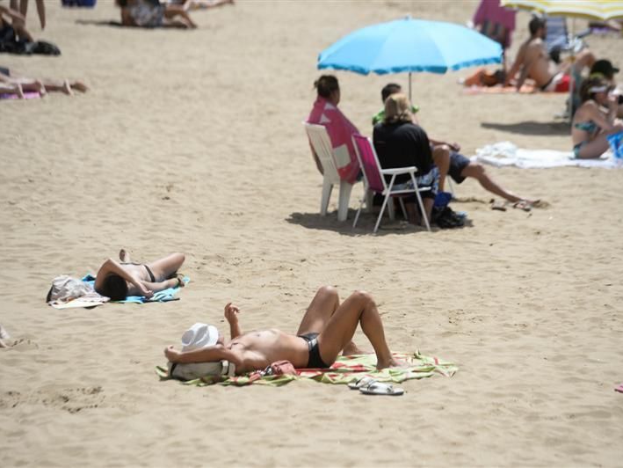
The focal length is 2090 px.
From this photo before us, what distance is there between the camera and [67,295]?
1437 cm

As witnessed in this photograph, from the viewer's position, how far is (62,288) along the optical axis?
14439 millimetres

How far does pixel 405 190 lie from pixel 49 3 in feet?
97.5

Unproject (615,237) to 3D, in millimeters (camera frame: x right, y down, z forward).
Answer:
(2589, 26, 17784)

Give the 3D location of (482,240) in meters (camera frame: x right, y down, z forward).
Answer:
(1.47, 0.06, 17.95)

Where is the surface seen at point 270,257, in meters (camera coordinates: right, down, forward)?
(-0.34, 0.19, 17.03)

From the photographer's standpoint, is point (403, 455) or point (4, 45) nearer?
point (403, 455)

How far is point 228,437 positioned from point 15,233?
26.9 ft

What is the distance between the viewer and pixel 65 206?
1939cm

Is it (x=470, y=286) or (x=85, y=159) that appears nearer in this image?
(x=470, y=286)

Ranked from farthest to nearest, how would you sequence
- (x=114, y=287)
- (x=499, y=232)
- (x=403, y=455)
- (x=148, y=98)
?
(x=148, y=98), (x=499, y=232), (x=114, y=287), (x=403, y=455)

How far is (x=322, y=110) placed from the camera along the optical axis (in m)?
18.8

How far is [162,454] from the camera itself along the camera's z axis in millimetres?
9574

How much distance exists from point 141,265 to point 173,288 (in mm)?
287

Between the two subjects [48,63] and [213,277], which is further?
[48,63]

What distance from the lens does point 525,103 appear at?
3109cm

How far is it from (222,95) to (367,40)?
984cm

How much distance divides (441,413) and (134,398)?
166 centimetres

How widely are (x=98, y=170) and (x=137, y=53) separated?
14.5 meters

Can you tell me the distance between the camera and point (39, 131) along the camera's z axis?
24111 millimetres

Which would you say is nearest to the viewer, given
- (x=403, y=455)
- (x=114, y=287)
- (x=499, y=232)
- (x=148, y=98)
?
(x=403, y=455)

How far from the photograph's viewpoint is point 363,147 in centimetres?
1853

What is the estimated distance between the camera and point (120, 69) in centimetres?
3261
